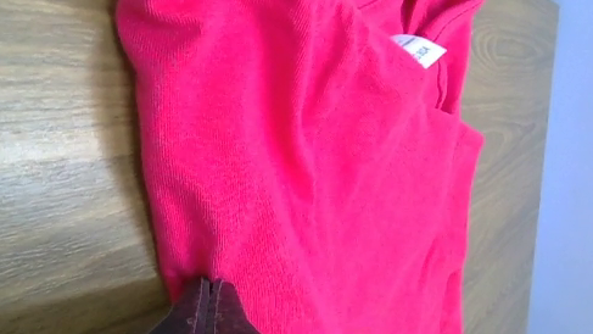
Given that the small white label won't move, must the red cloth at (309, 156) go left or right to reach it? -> Right
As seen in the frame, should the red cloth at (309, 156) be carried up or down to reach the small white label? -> Up
